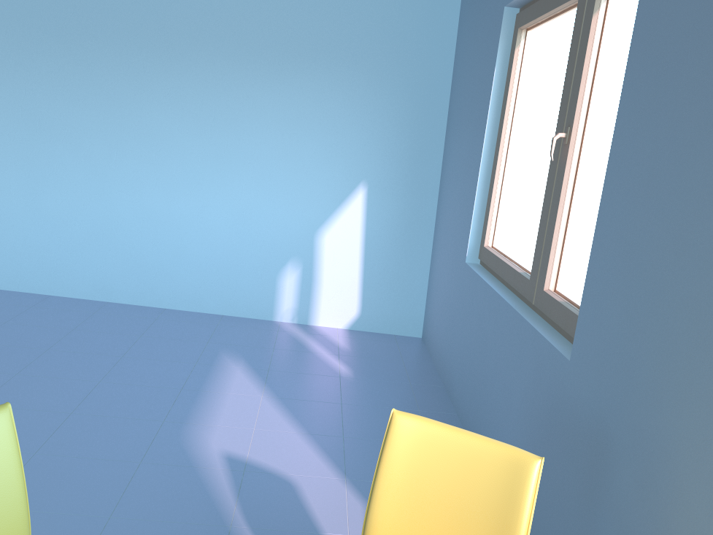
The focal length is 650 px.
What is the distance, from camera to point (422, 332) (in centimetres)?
438

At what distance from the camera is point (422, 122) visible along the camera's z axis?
429cm

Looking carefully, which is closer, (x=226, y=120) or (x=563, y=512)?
(x=563, y=512)

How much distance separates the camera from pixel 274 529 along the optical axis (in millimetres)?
2129

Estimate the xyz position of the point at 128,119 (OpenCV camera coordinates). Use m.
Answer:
(-1.47, -0.96, 4.18)

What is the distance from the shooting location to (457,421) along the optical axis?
313 cm

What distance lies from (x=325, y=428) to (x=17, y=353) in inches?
66.1

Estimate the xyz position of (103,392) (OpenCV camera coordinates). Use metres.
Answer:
(-1.17, 0.58, 2.99)

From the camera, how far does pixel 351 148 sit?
4.28m

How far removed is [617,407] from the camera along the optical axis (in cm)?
161

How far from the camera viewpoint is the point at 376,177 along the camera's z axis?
14.1ft

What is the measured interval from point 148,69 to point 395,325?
2327mm

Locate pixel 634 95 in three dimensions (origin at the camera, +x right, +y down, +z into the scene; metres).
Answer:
(0.73, -0.45, 1.69)

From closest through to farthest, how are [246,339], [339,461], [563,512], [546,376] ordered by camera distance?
[563,512] → [546,376] → [339,461] → [246,339]

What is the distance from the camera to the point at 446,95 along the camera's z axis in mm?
4288

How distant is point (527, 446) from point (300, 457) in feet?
3.03

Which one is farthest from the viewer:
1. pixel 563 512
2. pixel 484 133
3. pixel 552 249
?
pixel 484 133

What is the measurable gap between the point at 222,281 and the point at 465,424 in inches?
79.5

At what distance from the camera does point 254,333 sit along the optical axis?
4070 mm

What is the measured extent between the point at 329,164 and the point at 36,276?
211 centimetres

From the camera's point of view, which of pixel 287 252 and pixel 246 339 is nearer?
pixel 246 339

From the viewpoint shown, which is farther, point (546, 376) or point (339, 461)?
point (339, 461)

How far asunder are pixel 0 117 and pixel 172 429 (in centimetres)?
263
